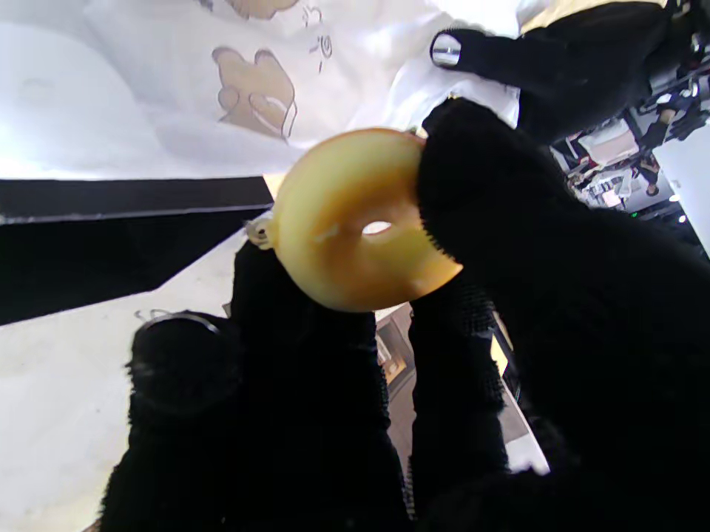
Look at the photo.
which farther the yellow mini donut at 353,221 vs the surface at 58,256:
surface at 58,256
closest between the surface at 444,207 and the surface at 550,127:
surface at 444,207
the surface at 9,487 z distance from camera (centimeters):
37.0
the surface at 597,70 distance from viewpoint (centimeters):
21.0
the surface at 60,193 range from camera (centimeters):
15.4
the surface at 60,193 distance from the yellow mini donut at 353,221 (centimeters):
12.7
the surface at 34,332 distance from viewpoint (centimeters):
44.9
